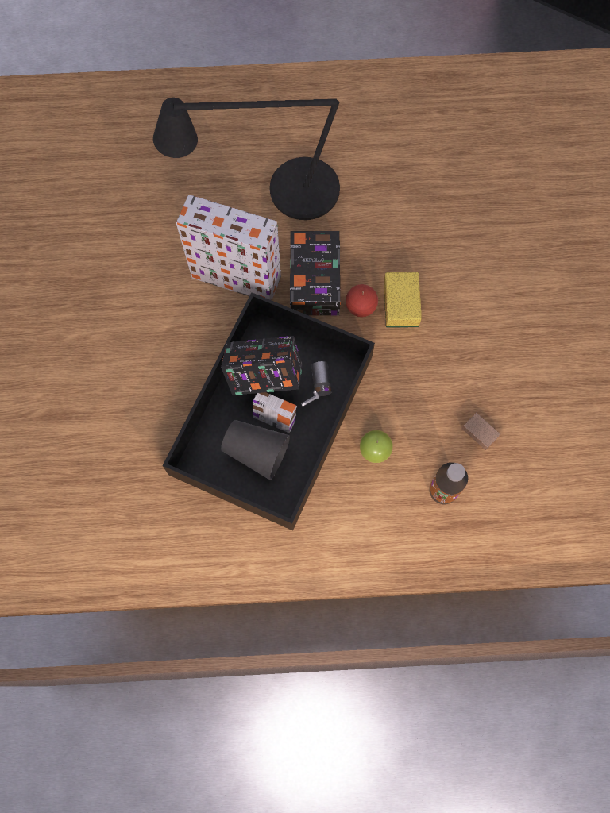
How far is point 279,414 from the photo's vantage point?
160.8 centimetres

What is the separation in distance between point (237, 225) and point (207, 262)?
0.142 metres

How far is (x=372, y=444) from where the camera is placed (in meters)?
1.605

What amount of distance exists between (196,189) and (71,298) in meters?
0.353

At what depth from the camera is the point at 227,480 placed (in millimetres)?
1641

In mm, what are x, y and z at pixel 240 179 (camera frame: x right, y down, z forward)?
(-138, -483, 1845)

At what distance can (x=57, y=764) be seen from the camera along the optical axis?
214.2 cm

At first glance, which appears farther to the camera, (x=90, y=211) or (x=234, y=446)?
(x=90, y=211)

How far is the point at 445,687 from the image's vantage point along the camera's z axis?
2.193m

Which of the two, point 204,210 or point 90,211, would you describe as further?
point 90,211

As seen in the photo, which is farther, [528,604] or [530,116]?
[528,604]

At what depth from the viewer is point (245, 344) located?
5.238ft

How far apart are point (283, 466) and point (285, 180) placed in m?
0.616

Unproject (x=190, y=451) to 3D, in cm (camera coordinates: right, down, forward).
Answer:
(-22.0, 8.6, 165.9)

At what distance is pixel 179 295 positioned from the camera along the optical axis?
1762mm

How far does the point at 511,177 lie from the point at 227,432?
0.830m

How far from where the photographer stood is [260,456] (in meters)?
1.571

